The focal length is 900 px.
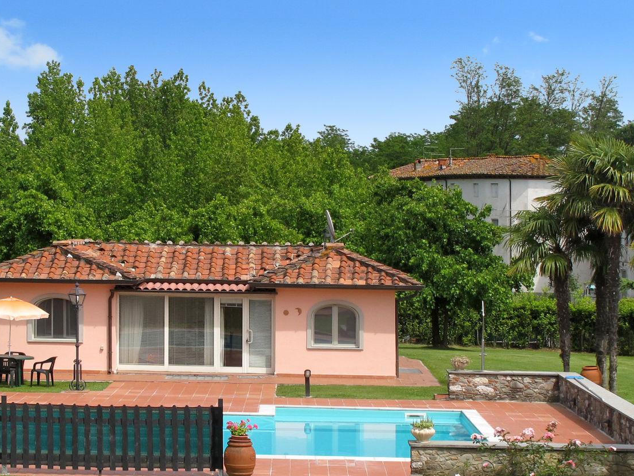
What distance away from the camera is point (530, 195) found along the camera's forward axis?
195 feet

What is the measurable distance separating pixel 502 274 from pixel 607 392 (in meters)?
17.3

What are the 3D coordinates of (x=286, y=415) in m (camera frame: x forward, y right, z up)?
(20.98, -0.72, -4.15)

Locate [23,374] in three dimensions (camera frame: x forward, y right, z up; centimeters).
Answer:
(2496, -832, -386)

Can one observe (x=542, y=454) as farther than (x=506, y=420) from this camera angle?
No

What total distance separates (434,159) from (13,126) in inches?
1198

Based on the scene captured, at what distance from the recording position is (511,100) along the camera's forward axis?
79.6 m

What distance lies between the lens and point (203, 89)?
6717 cm

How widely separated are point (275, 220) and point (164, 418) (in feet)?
80.4

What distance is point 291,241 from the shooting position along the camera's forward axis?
126ft

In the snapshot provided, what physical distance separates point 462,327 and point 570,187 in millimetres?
16310

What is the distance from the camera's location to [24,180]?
127 ft

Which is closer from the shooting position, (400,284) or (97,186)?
(400,284)

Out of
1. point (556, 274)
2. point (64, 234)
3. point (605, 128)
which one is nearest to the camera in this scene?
point (556, 274)

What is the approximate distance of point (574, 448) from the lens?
13.3 metres

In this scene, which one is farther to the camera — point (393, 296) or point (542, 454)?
point (393, 296)

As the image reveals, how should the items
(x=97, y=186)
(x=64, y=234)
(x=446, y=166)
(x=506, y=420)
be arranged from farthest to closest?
(x=446, y=166), (x=97, y=186), (x=64, y=234), (x=506, y=420)

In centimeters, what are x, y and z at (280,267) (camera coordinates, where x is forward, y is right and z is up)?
(2715, -112, -88)

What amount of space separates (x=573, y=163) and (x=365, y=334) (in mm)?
7567

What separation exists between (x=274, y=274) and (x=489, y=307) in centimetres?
1286

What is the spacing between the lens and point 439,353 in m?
35.5

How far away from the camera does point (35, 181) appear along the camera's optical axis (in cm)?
3878

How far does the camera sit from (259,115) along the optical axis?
223 feet
